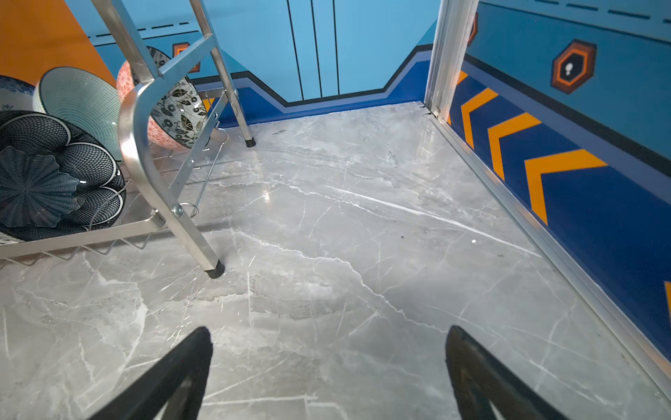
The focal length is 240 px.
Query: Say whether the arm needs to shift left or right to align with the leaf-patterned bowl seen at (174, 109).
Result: left
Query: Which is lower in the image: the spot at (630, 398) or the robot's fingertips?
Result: the spot at (630, 398)
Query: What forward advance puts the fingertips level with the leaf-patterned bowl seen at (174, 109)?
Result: 0.292 metres
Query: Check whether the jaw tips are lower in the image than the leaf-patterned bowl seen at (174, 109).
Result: yes
